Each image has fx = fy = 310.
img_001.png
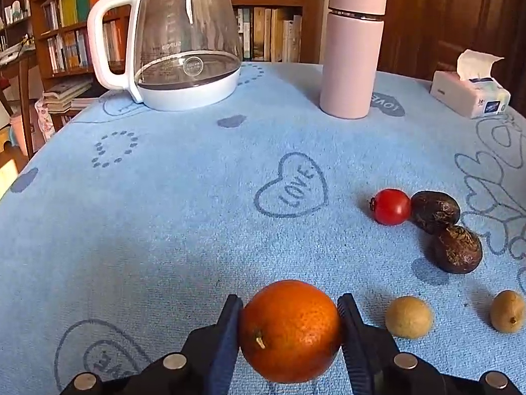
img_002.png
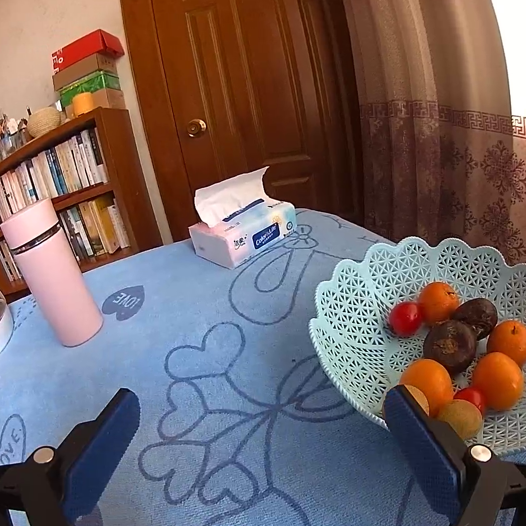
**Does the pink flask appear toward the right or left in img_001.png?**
right

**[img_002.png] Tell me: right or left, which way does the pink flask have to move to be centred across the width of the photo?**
right

